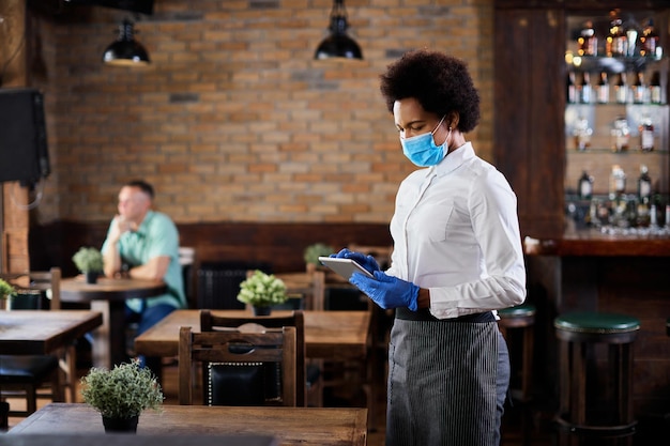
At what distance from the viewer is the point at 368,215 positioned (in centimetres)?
711

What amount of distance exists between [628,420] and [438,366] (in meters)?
2.06

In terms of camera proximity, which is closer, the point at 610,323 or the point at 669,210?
the point at 610,323

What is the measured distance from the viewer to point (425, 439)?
244cm

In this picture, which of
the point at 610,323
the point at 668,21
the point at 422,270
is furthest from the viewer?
the point at 668,21

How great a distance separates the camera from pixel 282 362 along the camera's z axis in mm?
2885

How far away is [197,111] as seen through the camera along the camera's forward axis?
717 cm

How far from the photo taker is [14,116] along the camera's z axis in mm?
5375

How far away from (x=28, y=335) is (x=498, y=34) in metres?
4.25

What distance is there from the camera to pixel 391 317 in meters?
6.52

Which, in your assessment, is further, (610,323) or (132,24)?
(132,24)

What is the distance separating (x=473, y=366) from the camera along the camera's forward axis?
2.39m

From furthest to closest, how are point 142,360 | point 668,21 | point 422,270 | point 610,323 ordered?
point 668,21, point 142,360, point 610,323, point 422,270

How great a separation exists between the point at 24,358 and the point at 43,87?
3.13m

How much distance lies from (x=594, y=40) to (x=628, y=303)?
227cm

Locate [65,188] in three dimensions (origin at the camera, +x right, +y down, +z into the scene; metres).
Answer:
(-2.26, -0.29, 7.30)

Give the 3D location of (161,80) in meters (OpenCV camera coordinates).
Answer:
(-1.43, -1.17, 7.17)

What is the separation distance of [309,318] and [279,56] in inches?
130

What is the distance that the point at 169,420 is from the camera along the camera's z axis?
2.43 m

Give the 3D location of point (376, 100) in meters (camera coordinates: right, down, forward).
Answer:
(0.33, -1.00, 7.06)

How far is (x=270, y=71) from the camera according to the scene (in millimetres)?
7098

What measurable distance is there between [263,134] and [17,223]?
204cm

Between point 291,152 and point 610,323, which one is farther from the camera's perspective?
point 291,152
